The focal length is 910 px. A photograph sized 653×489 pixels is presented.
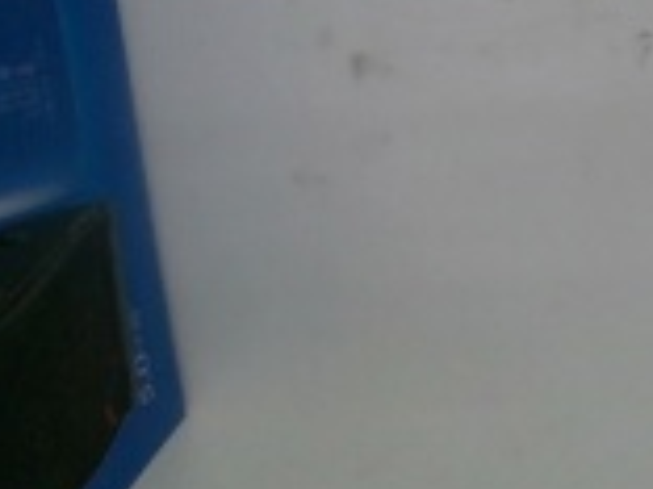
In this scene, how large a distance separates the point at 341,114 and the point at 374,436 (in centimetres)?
11.4

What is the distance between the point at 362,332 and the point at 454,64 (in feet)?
0.317

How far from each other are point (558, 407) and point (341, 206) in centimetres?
10.2

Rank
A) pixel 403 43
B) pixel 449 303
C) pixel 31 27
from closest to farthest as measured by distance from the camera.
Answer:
1. pixel 31 27
2. pixel 403 43
3. pixel 449 303

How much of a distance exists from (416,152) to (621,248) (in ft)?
0.244

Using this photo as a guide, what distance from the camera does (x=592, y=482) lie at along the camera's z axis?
1.034 feet

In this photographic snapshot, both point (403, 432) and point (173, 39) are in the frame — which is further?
point (403, 432)

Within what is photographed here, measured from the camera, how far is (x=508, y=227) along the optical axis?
11.60 inches

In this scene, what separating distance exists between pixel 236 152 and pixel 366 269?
0.190ft

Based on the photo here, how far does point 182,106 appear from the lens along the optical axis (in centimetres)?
30.4

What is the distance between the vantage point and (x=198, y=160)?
12.12 inches

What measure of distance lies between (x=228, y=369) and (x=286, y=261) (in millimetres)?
46

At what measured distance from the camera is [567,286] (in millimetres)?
296

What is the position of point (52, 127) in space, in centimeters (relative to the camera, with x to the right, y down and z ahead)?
(-7.2, -3.2, 25.2)

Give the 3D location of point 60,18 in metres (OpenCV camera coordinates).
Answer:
(-0.072, -0.063, 0.258)

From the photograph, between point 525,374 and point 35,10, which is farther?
point 525,374

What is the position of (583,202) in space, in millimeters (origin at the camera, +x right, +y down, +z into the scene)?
(84, -14, 287)

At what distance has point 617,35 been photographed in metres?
0.271

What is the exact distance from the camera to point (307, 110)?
0.296 m

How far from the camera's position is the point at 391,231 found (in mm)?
302

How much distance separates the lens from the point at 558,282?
296mm

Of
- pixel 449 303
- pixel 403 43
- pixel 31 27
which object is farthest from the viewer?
pixel 449 303

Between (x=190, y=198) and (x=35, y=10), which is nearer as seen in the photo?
(x=35, y=10)
